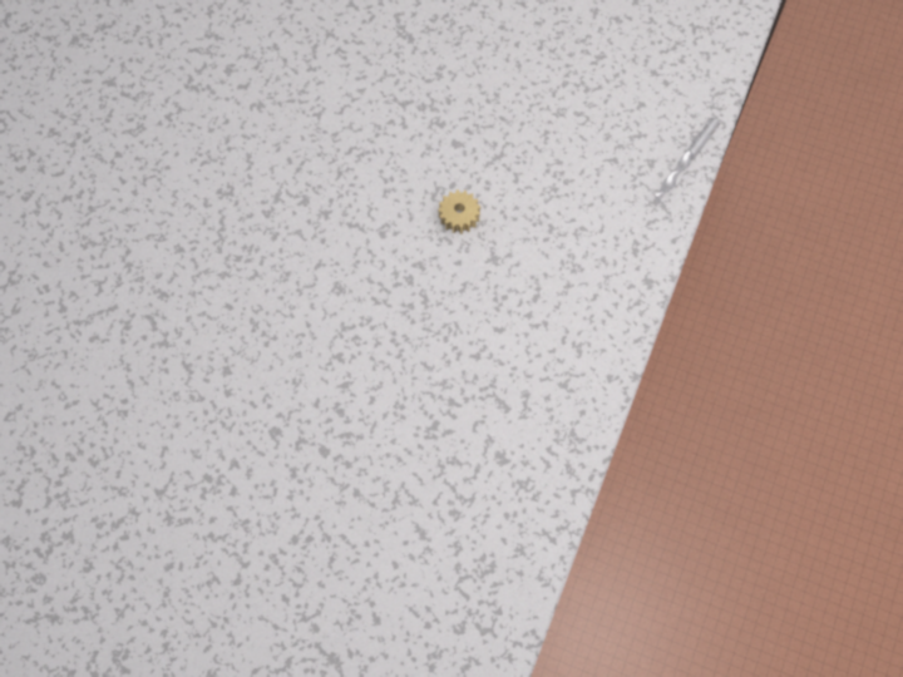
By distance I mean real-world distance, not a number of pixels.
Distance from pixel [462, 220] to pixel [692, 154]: 220 millimetres
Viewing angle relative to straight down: 22°
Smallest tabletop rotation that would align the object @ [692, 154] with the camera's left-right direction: 54°
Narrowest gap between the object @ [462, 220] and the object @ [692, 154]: 156 millimetres
